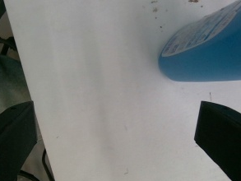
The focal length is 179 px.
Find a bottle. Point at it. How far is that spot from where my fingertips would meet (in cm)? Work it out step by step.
Where the fingertips would meet: at (113, 112), depth ~ 11.2 cm
Bottle: at (221, 49), depth ~ 12.4 cm
Ahead = object depth - fingertip depth = 12.4 - 11.2 = 1.2 cm
Right of the fingertips ~ 7.7 cm
Down from the fingertips ~ -4.3 cm
Straight-line distance = sqrt(ahead**2 + right**2 + down**2) = sqrt(1.2**2 + 7.7**2 + (-4.3)**2) = 8.9 cm
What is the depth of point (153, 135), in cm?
25.1
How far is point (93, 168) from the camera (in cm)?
25.4
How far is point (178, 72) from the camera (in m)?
0.190
